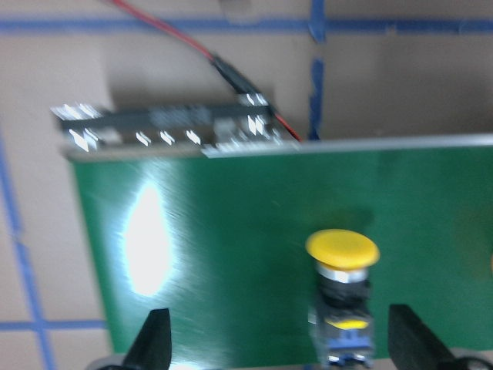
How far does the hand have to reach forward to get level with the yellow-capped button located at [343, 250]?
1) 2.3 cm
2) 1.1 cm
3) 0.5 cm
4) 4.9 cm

4) 4.9 cm

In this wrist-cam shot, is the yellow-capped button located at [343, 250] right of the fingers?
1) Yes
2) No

1) Yes

